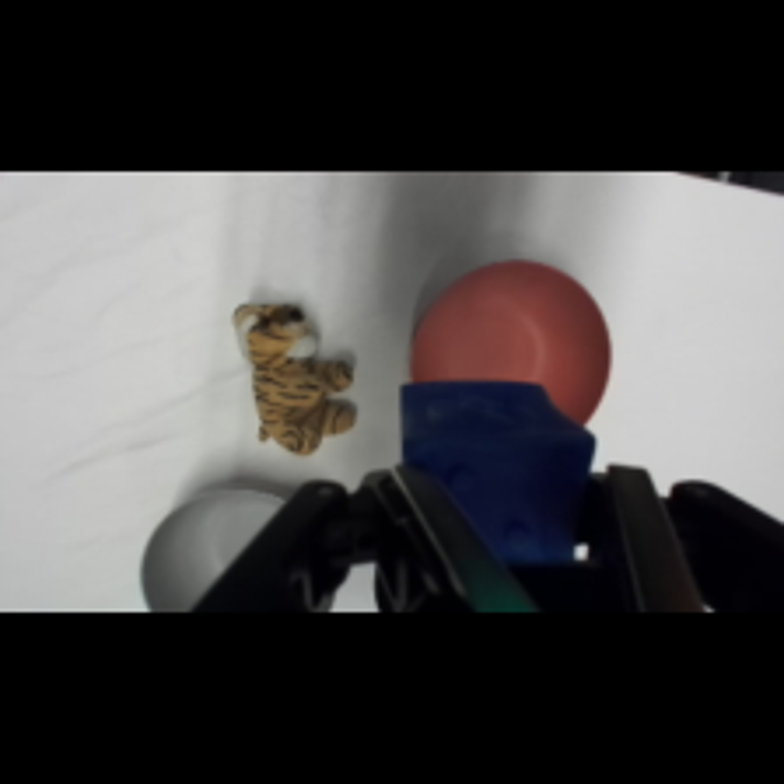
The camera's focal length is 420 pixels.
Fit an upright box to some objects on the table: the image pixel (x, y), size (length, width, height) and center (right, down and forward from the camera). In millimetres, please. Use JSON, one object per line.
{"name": "tiger plush toy", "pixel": [292, 390], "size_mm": [131, 84, 83], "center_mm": [-82, -16, 377]}
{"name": "red bowl", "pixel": [505, 320], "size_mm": [174, 120, 56], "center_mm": [112, -53, 397]}

